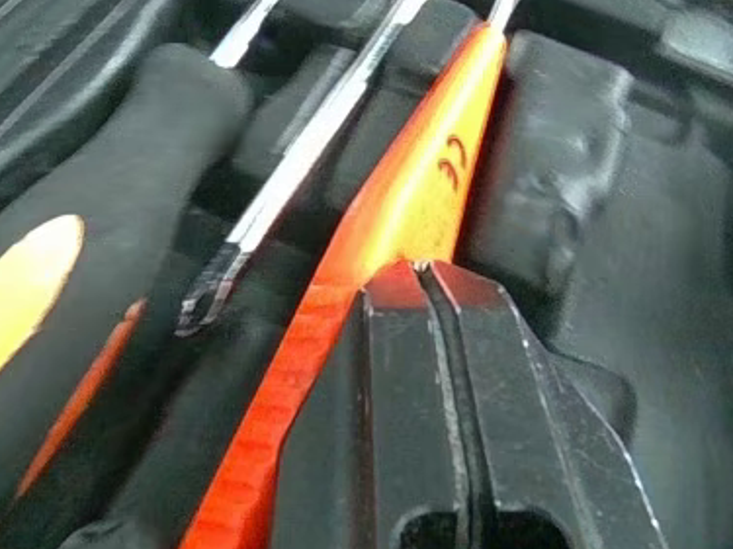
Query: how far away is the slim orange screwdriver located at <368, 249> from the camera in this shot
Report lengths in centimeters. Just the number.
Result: 9.5
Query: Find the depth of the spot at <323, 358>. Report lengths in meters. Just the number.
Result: 0.082
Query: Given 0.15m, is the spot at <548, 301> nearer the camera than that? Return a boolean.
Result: True
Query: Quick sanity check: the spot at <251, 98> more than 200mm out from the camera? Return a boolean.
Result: False
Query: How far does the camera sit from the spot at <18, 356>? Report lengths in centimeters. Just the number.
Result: 8.5
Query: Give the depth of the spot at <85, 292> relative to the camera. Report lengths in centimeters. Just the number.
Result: 9.0
